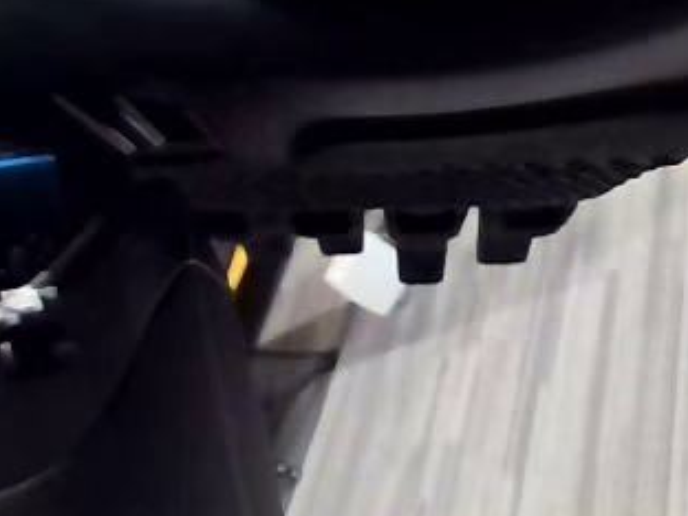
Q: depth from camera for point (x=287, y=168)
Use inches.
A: 2.9 inches
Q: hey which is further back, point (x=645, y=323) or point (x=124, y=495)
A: point (x=645, y=323)
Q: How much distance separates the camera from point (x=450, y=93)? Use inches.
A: 2.7 inches
